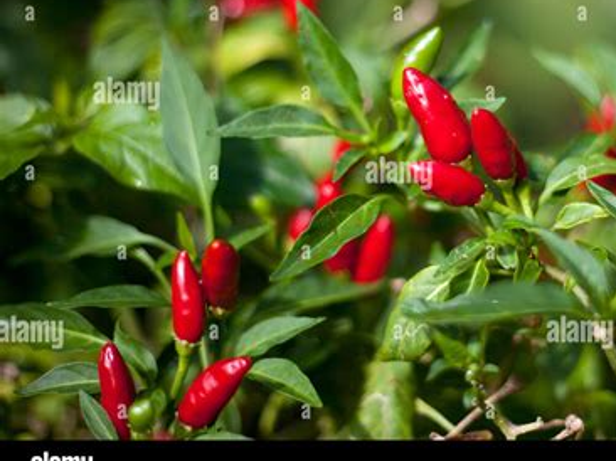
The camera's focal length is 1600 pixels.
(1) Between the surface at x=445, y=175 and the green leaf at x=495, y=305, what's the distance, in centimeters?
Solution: Approx. 5 cm.
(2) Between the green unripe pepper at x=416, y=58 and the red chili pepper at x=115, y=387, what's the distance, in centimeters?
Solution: Approx. 12 cm.
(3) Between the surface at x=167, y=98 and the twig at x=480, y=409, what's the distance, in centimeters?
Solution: Approx. 13 cm.
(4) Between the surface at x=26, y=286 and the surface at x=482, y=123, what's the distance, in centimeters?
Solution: Approx. 19 cm.
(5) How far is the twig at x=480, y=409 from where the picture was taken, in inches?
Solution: Approx. 17 in.
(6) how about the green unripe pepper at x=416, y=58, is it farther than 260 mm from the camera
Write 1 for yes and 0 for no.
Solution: 1
